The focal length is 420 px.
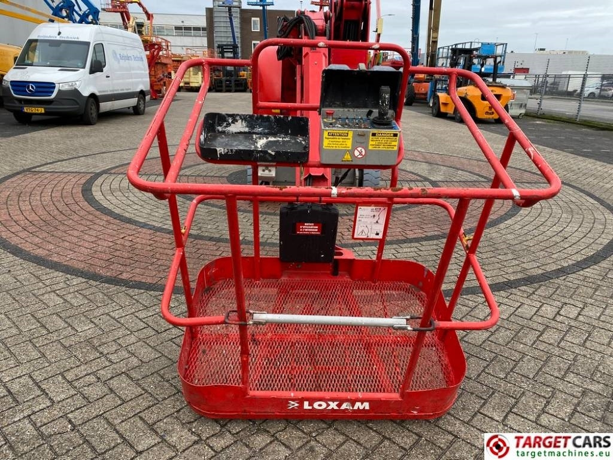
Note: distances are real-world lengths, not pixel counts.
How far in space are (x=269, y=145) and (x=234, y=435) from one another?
1565mm

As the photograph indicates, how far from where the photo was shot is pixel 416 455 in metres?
2.10

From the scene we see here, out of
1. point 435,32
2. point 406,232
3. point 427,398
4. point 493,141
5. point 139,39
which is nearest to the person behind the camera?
point 427,398

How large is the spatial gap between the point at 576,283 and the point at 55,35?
13171 mm

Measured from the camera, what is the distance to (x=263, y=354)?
2.62m

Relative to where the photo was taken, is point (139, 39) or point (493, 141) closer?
point (493, 141)

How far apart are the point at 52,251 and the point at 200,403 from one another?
9.33ft

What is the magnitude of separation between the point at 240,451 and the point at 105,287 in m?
2.11

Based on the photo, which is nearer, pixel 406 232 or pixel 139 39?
pixel 406 232

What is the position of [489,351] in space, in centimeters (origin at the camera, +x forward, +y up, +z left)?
(291, -85, -127)

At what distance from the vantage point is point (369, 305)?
125 inches

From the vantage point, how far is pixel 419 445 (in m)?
2.16

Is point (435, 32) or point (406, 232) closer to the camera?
point (406, 232)

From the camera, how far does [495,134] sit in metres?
13.4

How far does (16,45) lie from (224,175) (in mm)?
15123

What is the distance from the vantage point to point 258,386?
2.38 meters

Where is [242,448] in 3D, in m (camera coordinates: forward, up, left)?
(2.11, -1.10, 0.32)

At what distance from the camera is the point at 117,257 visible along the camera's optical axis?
4.09 m

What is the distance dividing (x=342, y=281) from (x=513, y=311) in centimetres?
142

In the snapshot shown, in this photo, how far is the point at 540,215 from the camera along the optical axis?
5605 millimetres

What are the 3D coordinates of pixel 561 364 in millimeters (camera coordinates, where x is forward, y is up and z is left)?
(2793, -900, -1706)

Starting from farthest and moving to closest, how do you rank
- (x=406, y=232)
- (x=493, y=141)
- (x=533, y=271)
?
1. (x=493, y=141)
2. (x=406, y=232)
3. (x=533, y=271)

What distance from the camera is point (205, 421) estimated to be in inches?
89.1
